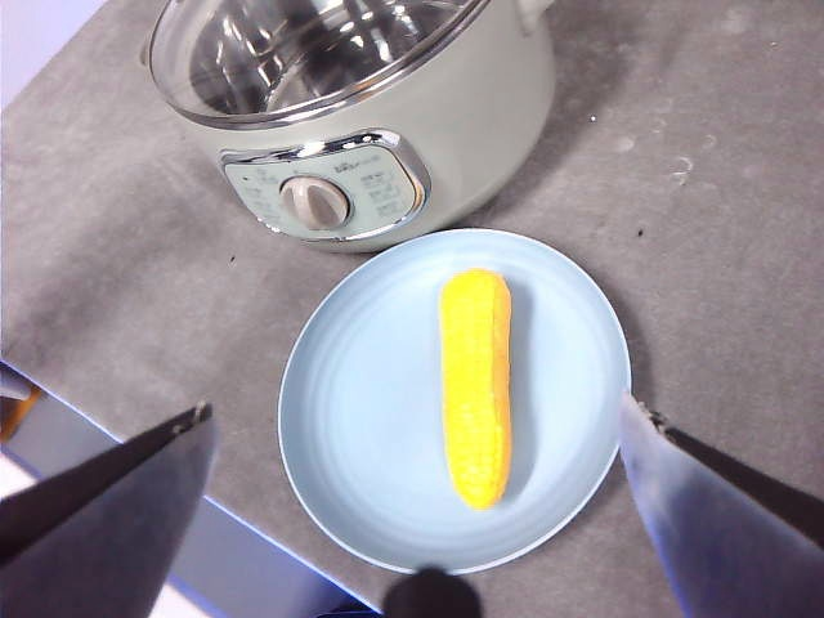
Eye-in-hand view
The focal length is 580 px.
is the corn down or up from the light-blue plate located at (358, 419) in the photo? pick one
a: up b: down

a

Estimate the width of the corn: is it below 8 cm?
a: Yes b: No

a

